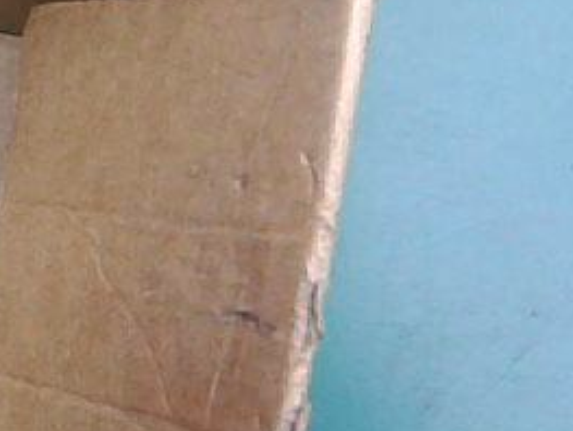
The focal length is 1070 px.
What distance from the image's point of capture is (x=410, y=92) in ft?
0.953

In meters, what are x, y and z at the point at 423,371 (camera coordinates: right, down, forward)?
(0.036, 0.041, 0.284)

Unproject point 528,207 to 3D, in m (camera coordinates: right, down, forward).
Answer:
(0.063, -0.002, 0.288)

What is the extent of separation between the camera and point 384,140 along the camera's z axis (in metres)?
0.290

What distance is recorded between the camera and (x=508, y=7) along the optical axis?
0.292m

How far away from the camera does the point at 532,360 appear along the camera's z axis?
0.934 feet

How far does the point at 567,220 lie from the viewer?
287mm

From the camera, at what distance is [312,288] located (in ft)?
0.518

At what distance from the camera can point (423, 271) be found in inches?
11.29

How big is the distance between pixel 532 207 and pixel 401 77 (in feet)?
0.159

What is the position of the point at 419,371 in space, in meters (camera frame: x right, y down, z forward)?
(0.035, 0.041, 0.284)

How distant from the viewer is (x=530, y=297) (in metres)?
0.286

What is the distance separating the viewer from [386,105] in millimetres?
290
